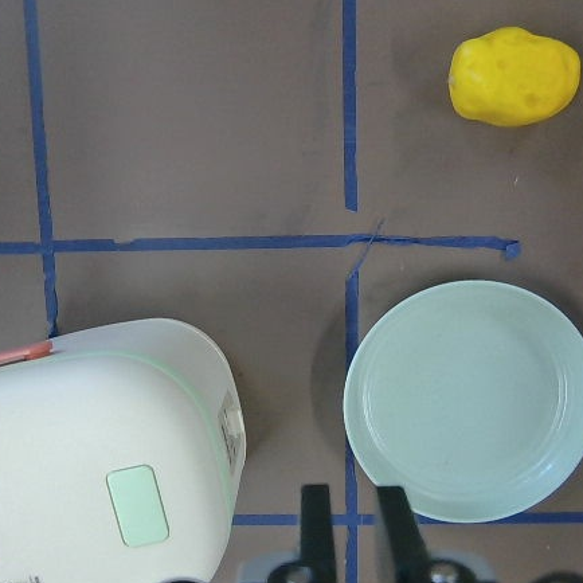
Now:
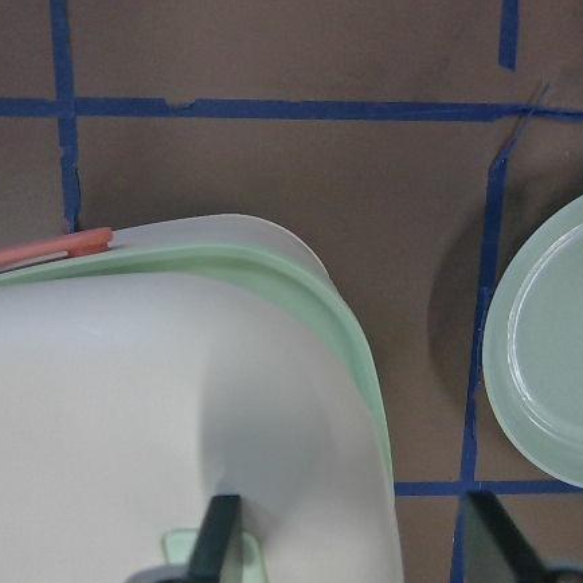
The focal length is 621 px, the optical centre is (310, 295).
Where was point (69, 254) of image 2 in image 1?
[25, 358]
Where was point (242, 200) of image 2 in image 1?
[170, 306]
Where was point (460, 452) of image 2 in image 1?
[343, 491]
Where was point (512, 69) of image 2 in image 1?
[355, 210]
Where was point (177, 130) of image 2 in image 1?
[123, 260]
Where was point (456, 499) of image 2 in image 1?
[345, 527]
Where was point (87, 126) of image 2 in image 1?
[62, 259]
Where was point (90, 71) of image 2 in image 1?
[63, 223]
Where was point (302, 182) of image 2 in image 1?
[212, 292]
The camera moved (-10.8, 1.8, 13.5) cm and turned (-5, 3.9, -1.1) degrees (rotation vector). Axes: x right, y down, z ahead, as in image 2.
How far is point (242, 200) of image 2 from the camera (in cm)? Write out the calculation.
Match in image 1: (170, 306)
Lens distortion: small
With the camera's turn undone = (170, 306) rotated by (5, -3.9, 1.1) degrees = (125, 248)
Disparity in x = 125 - 242 = -117 px
Pixels from centre = 125 - 310 = -185 px
Depth = (focal length * move right - pixels from centre * move ahead) / disparity = (621 * (-10.8) - (-185) * 13.5) / (-117) = (-6706.8 - (-2497.5)) / (-117) = -4209.3 / (-117) = 36.0 cm
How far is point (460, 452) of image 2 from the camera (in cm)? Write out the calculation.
Match in image 1: (343, 491)
Lens distortion: small
With the camera's turn undone = (343, 491) rotated by (5, -3.9, 1.1) degrees = (297, 433)
Disparity in x = 297 - 460 = -163 px
Pixels from centre = 297 - 310 = -13 px
Depth = (focal length * move right - pixels from centre * move ahead) / disparity = (621 * (-10.8) - (-13) * 13.5) / (-163) = (-6706.8 - (-175.5)) / (-163) = -6531.3 / (-163) = 40.1 cm
